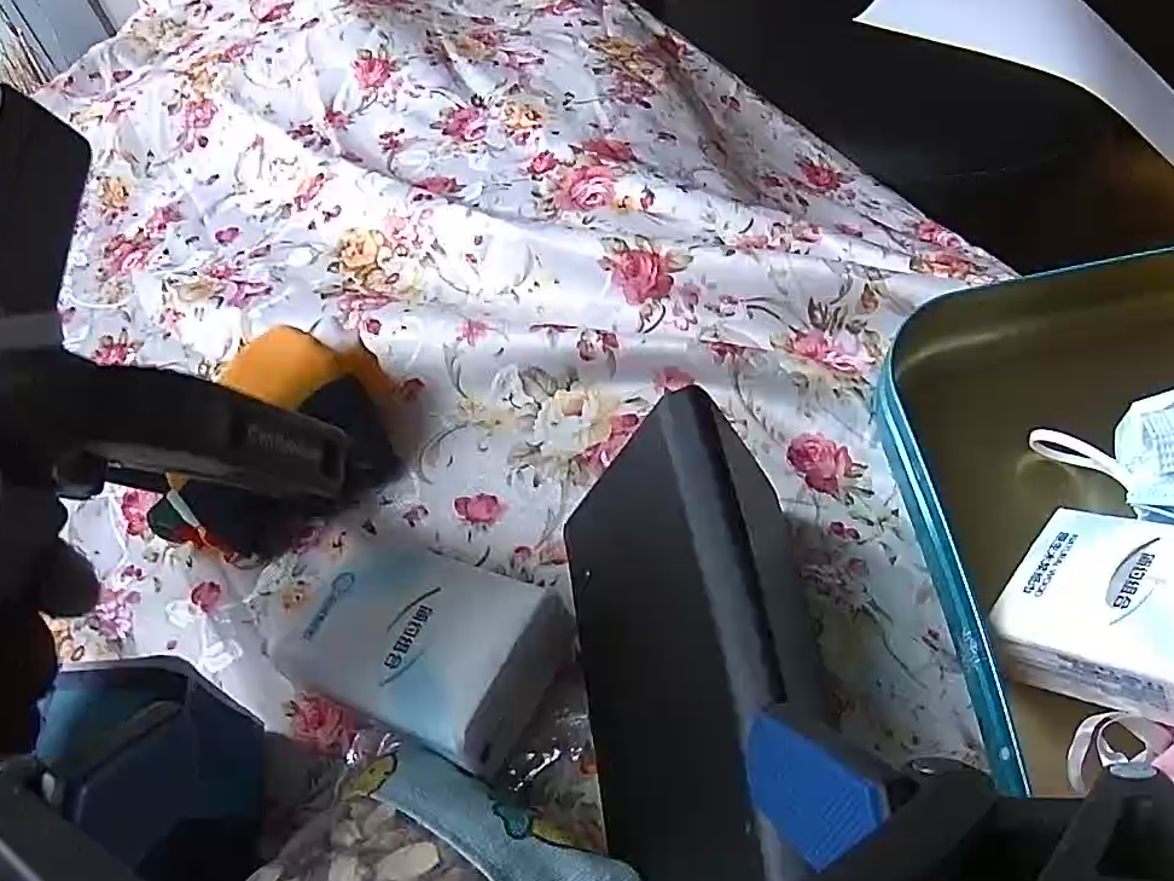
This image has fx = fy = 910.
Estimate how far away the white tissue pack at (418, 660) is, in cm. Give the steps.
True span ~ 4.9 cm
Opposite edges: (384, 727), (469, 562)
Span in the image = sqrt((469 - 384)**2 + (727 - 562)**2) = 186 px
Distance = focal length * true span / span in the image = 910 * 4.9 / 186 = 24.0 cm
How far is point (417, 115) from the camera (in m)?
0.420
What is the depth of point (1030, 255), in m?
0.486
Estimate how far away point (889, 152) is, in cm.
45.5
